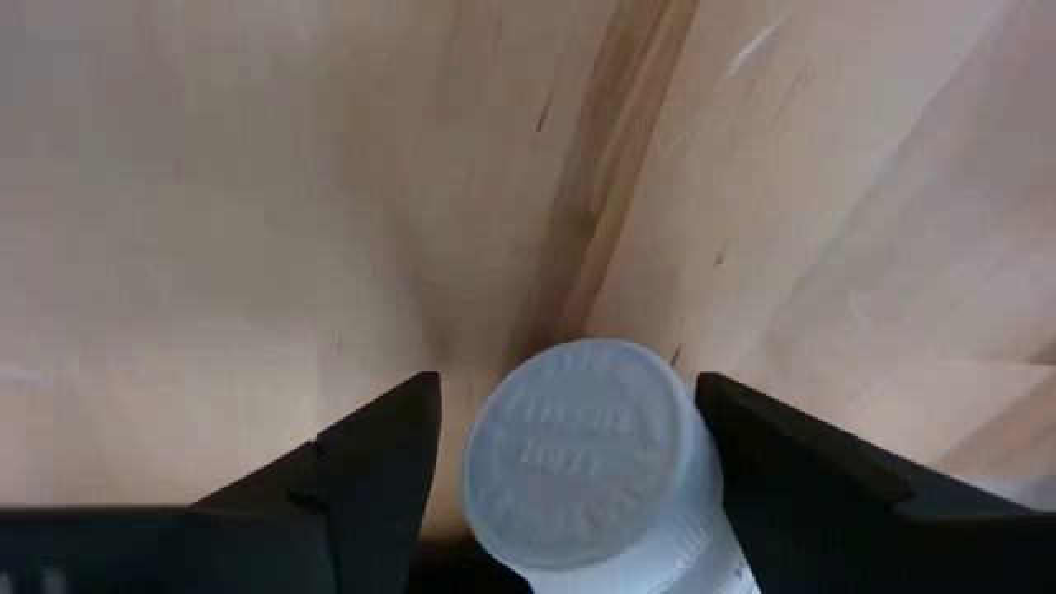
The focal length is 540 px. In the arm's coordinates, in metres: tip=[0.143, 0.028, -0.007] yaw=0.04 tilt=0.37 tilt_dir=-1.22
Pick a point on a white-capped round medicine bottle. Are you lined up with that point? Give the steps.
White-capped round medicine bottle: at (591, 454)
Spot straight below the gripper: (575, 390)
Gap right in the picture ≈ -0.002 m
Gap up in the picture ≈ 0.011 m (measured in the arm's xy plane; from this camera angle, the point appears below the landing spot)
Picture right, in the arm's axes = (cos(yaw), sin(yaw)) = (cos(0.04), sin(0.04)) = (0.999, 0.040)
Picture up, in the arm's axes = (-sin(yaw), cos(yaw)) = (-0.040, 0.999)
Move = gap right × picture right + gap up × picture up = -0.002 × (0.999, 0.040) + 0.011 × (-0.040, 0.999) = (-0.002, 0.011) m
Goal = tip + move = (0.143, 0.028) + (-0.002, 0.011) = (0.141, 0.039) m
Length of the move = √((-0.002)² + 0.011²) = 0.011 m
Lined up (within 0.02 m)? 0.011 < 0.02, so yes
